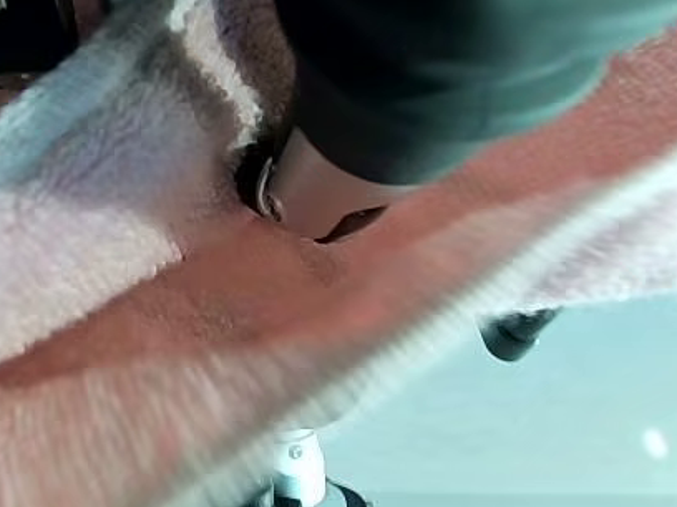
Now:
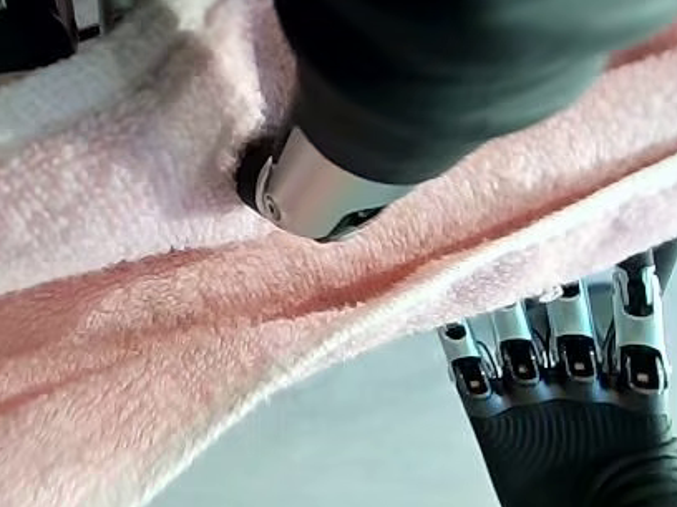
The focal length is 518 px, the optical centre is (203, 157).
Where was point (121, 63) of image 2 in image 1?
moved
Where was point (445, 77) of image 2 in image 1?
on the gripper
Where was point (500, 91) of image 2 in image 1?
on the gripper
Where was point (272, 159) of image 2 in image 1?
on the gripper
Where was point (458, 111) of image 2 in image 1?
on the gripper
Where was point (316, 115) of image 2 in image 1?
on the gripper
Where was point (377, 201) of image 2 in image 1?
on the gripper
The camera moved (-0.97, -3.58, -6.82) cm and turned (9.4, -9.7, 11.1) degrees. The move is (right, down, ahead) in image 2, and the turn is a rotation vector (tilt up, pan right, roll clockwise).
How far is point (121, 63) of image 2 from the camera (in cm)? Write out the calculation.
In image 1: it moved, so can't triangulate
Estimated depth: about 12.9 cm
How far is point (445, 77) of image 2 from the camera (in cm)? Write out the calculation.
In image 1: it moves with the camera, so can't triangulate
Estimated depth: about 6.0 cm
